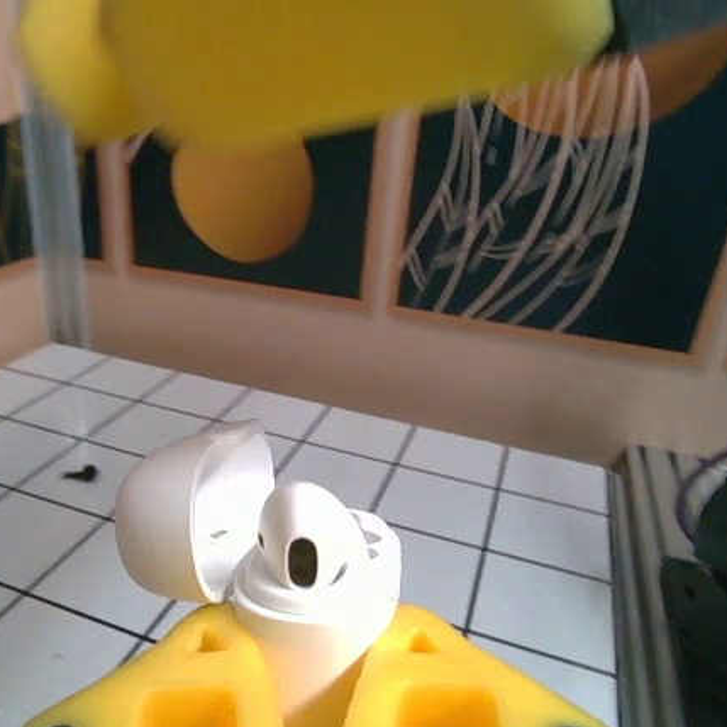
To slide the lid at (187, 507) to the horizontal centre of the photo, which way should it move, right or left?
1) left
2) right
2
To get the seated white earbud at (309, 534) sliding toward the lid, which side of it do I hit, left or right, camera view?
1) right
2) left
1
